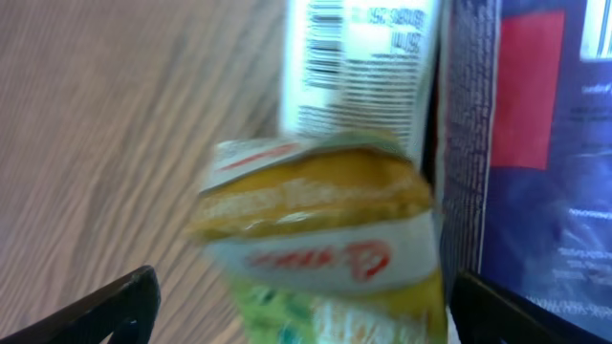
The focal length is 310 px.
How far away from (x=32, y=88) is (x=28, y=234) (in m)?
0.106

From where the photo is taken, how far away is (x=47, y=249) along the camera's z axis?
0.707ft

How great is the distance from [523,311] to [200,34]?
0.522ft

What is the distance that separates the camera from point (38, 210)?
0.206m

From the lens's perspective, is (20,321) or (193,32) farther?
(20,321)

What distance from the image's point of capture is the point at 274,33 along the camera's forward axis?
141 millimetres

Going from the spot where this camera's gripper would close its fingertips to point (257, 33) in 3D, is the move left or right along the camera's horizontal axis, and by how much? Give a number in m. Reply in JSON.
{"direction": "left", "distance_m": 0.021}

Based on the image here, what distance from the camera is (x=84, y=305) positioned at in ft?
0.224

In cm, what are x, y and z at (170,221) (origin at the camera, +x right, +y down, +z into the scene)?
(-7.9, 3.0, 18.4)

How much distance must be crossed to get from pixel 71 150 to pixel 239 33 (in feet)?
0.423

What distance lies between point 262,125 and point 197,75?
1.62 inches

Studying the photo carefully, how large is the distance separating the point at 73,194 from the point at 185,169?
0.086m

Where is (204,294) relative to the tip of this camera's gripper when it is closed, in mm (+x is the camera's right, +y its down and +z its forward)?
(-62, 44, 100)

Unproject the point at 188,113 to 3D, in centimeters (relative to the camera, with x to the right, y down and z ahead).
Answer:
(-6.0, -3.0, 16.2)

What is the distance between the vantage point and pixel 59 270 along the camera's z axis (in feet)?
0.718

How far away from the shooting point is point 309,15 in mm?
95

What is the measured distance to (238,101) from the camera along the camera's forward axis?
0.154 m

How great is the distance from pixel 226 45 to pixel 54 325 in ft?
0.413

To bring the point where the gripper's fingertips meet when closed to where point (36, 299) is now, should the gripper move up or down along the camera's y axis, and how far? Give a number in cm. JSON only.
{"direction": "down", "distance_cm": 6.3}

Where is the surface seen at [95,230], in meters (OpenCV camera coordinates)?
(-0.135, 0.039, 0.200)

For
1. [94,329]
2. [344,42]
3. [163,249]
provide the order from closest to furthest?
[94,329]
[344,42]
[163,249]

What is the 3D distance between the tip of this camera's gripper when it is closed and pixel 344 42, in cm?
7.4

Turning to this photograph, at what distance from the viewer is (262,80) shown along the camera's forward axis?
0.148 meters

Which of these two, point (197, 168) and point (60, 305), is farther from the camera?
point (60, 305)

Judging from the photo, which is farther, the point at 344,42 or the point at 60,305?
the point at 60,305

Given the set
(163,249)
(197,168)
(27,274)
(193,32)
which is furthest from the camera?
(27,274)

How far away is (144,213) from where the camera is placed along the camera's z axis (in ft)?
0.614
